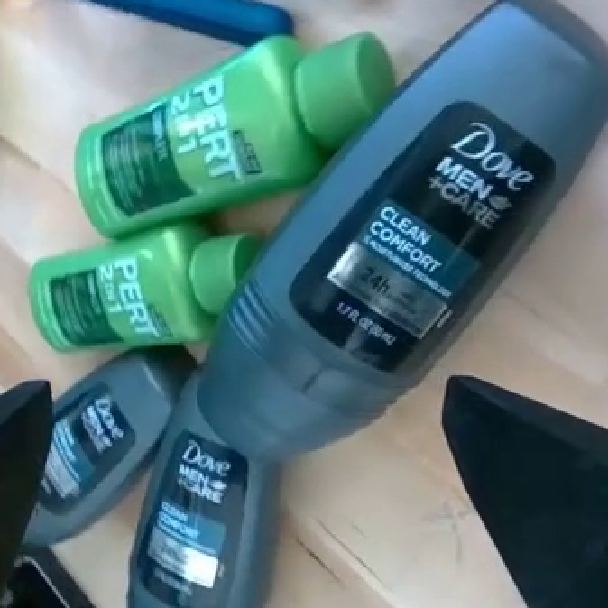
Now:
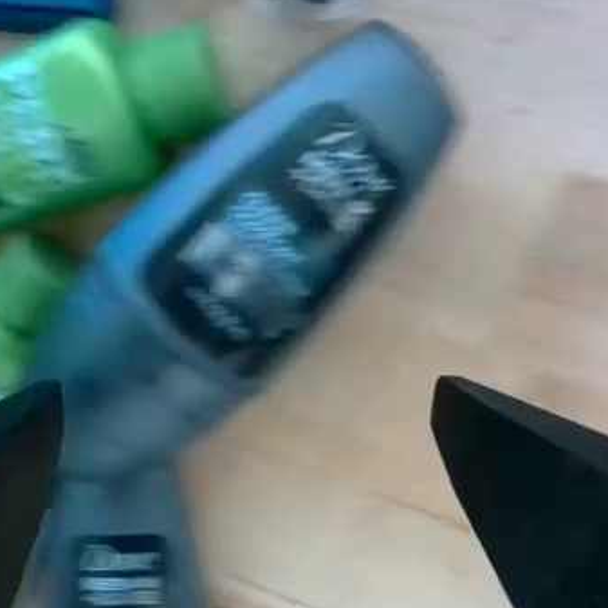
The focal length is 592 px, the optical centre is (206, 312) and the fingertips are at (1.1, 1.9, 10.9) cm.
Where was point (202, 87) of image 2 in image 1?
[357, 95]
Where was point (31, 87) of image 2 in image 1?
[218, 96]
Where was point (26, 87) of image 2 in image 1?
[215, 96]
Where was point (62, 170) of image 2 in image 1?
[236, 167]
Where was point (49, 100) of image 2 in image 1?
[230, 107]
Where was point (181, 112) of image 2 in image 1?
[333, 116]
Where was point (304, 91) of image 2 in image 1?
[434, 91]
